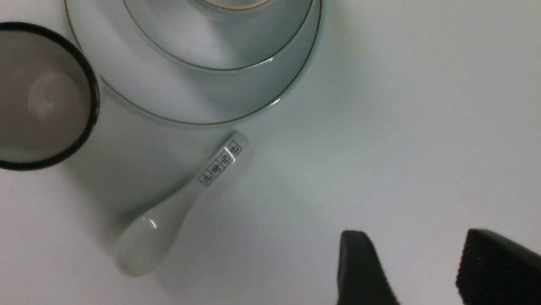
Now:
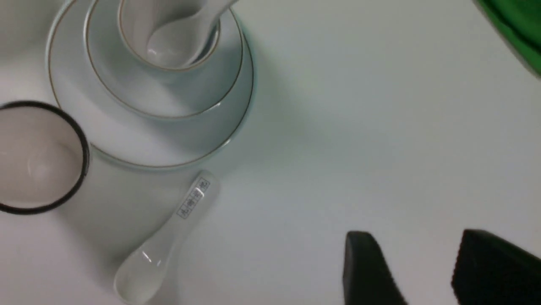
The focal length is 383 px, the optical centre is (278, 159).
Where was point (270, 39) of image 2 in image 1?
out of view
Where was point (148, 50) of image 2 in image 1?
out of view
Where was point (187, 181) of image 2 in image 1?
[215, 142]
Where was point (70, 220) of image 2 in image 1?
[74, 170]
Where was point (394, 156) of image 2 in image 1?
[463, 148]
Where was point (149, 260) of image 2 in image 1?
[156, 229]
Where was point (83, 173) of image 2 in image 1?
[89, 127]
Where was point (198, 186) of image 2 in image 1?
[227, 151]
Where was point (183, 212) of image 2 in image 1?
[206, 178]
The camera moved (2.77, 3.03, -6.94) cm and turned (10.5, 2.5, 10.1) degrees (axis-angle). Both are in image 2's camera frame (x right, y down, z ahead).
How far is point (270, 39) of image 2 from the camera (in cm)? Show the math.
Match in image 1: out of view, so can't triangulate
Estimated depth ≈ 40.6 cm
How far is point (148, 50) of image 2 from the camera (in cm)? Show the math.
Match in image 1: out of view, so can't triangulate
Estimated depth ≈ 35.9 cm
